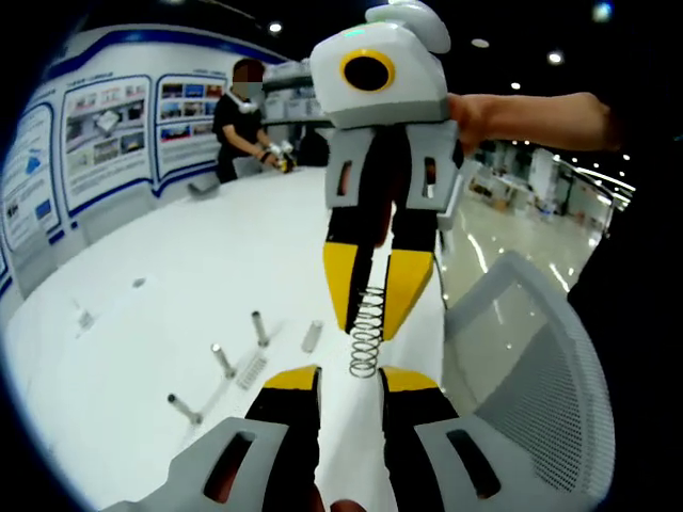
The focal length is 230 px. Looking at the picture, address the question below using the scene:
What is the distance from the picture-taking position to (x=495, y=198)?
4400 millimetres

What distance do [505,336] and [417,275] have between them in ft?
0.830

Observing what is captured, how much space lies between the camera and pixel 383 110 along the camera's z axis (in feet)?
0.351

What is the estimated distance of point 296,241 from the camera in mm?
549

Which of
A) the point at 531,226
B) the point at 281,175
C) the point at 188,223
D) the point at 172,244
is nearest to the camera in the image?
the point at 172,244

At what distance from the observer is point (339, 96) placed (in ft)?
0.332

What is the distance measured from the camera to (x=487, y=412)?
7.56 inches

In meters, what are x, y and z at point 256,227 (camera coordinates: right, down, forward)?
(-0.256, -0.097, 0.615)

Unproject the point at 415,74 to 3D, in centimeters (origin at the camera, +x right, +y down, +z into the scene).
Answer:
(3.5, -9.2, 7.9)

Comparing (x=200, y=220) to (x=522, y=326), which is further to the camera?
(x=200, y=220)

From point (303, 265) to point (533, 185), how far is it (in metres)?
6.577

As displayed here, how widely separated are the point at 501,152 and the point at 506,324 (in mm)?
6442

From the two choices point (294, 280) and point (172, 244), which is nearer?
point (294, 280)

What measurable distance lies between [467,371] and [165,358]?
431 millimetres

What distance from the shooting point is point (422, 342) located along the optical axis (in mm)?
300

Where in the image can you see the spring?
[365,325]

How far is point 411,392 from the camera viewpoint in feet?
0.254

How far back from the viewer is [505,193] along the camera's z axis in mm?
4274
